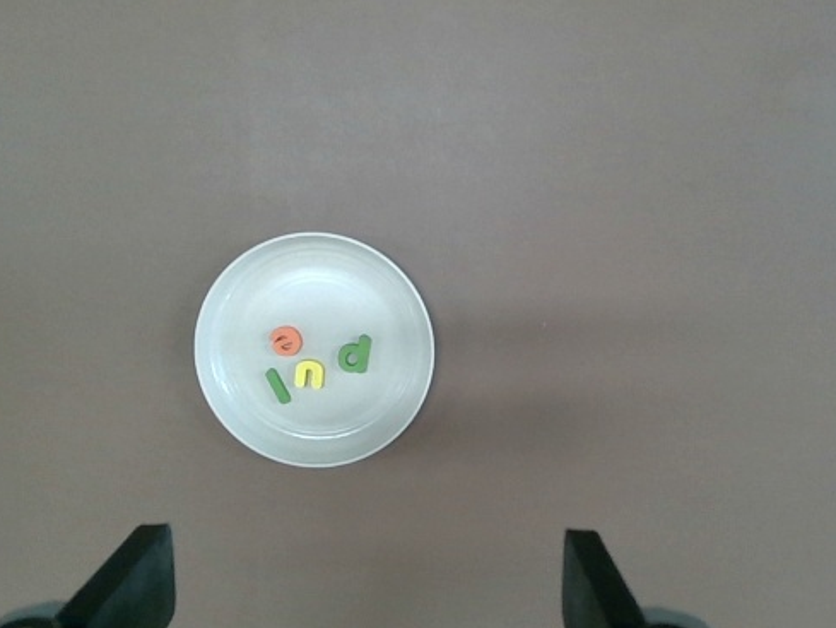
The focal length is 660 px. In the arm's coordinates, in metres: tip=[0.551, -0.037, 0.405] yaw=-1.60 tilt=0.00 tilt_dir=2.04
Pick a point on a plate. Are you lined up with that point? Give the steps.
Plate: at (313, 337)
Where the gripper would land: (401, 318)
Offset right in the image ≈ -0.076 m
Offset up in the image ≈ -0.017 m
Image right, in the arm's axes = (cos(yaw), sin(yaw)) = (cos(-1.60), sin(-1.60)) = (-0.029, -1.000)
Image up, in the arm's axes = (-sin(yaw), cos(yaw)) = (1.000, -0.029)
Move = offset right × image right + offset up × image up = -0.076 × (-0.029, -1.000) + (-0.017) × (1.000, -0.029) = (-0.015, 0.076) m
Target = tip + move = (0.551, -0.037) + (-0.015, 0.076) = (0.536, 0.039) m
Distance to move = √((-0.015)² + 0.076²) = 0.077 m
Lined up (within 0.02 m)? 0.077 ≥ 0.02, so no
